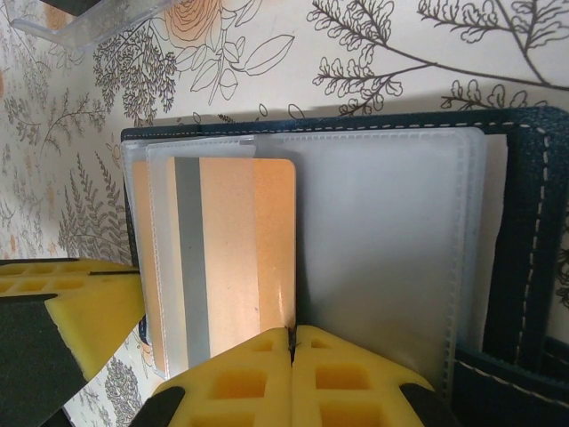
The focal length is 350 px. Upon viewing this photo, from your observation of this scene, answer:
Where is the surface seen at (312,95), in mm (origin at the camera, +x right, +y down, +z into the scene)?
(7, -32, 93)

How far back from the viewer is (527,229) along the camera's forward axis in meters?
0.06

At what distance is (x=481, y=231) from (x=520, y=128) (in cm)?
2.0

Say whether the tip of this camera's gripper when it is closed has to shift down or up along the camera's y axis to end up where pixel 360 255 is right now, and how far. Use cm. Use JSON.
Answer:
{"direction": "up", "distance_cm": 2.6}

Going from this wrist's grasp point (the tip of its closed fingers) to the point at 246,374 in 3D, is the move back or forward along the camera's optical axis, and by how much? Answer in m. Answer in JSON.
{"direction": "back", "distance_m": 0.022}

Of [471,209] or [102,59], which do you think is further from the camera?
[102,59]

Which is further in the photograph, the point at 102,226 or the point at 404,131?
the point at 102,226

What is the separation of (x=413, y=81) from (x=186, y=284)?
93 mm

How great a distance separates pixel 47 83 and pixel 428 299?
27.6cm

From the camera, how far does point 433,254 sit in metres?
0.07

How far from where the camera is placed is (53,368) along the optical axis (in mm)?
121

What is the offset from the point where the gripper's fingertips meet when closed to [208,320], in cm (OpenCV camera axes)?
(-2.7, 0.0, 2.1)

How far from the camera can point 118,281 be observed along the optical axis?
5.52 inches

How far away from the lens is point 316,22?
3.53 inches

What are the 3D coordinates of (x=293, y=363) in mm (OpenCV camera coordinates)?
(1, 31, 72)

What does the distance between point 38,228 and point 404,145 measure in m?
0.33

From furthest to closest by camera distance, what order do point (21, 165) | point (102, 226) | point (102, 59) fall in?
point (21, 165) > point (102, 226) > point (102, 59)

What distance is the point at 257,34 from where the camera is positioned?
0.10m

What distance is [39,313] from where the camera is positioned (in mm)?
117

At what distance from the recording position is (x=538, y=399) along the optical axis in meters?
0.06

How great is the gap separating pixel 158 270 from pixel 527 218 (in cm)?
11.6

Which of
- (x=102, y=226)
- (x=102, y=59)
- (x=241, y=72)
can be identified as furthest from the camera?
(x=102, y=226)

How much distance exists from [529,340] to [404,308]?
23mm

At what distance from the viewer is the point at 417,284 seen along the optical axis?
0.237 feet

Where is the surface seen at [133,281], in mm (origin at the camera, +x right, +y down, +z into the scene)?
(-65, 29, 146)

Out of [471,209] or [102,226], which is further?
[102,226]

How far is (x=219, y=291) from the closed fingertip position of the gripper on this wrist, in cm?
2.9
